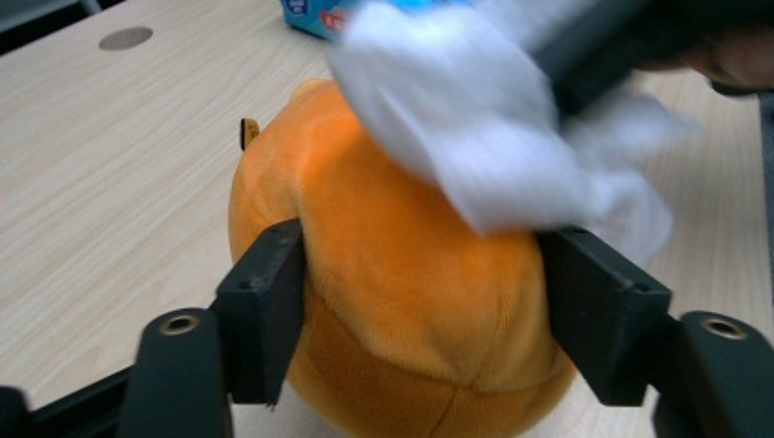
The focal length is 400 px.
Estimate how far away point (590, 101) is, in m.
0.078
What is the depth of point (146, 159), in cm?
25.8
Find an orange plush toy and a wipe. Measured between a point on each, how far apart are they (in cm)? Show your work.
Orange plush toy: at (431, 360), depth ~ 7.3 cm
Wipe: at (444, 84), depth ~ 6.9 cm
Gap across the image ~ 5.0 cm
Depth gap = 7.3 - 6.9 = 0.4 cm
Distance = sqrt(gap across the image**2 + depth gap**2) = sqrt(5.0**2 + 0.4**2) = 5.0 cm
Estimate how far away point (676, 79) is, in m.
0.284
